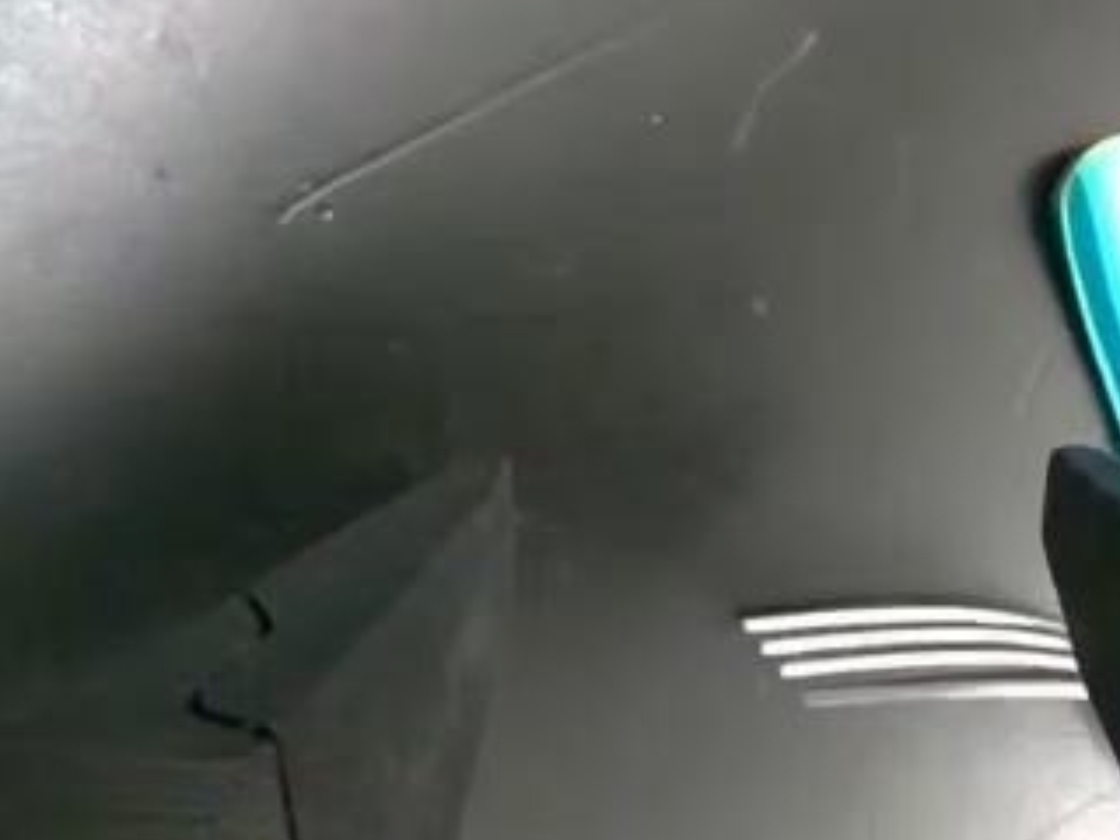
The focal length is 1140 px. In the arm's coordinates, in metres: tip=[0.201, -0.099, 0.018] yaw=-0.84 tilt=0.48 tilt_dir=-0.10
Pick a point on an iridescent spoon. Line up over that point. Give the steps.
Iridescent spoon: at (1114, 187)
Where the gripper would land: (694, 464)
Gap right in the picture ≈ 0.056 m
Gap up in the picture ≈ 0.033 m
Picture right, in the arm's axes = (cos(yaw), sin(yaw)) = (cos(-0.84), sin(-0.84)) = (0.667, -0.745)
Picture up, in the arm's axes = (-sin(yaw), cos(yaw)) = (0.745, 0.667)
Move = gap right × picture right + gap up × picture up = 0.056 × (0.667, -0.745) + 0.033 × (0.745, 0.667) = (0.062, -0.020) m
Target = tip + move = (0.201, -0.099) + (0.062, -0.020) = (0.263, -0.119) m
Distance to move = √(0.062² + (-0.020)²) = 0.065 m
Lined up already (within 0.02 m)? 0.065 ≥ 0.02, so no
